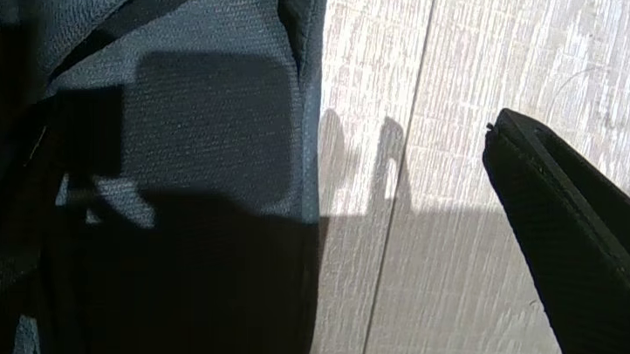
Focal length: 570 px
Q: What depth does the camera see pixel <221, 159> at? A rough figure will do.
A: Relative to the camera, pixel <221, 159> sits at a depth of 16 cm.
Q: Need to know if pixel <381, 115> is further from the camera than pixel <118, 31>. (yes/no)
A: yes
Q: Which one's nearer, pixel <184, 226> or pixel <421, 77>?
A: For pixel <184, 226> versus pixel <421, 77>, closer to the camera is pixel <184, 226>.
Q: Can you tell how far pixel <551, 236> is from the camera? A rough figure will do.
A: The distance between the lens and pixel <551, 236> is 11 cm.
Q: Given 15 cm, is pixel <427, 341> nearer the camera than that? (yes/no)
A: no
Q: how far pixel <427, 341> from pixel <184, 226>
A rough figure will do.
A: Taking depth into account, pixel <427, 341> and pixel <184, 226> are 10 cm apart.
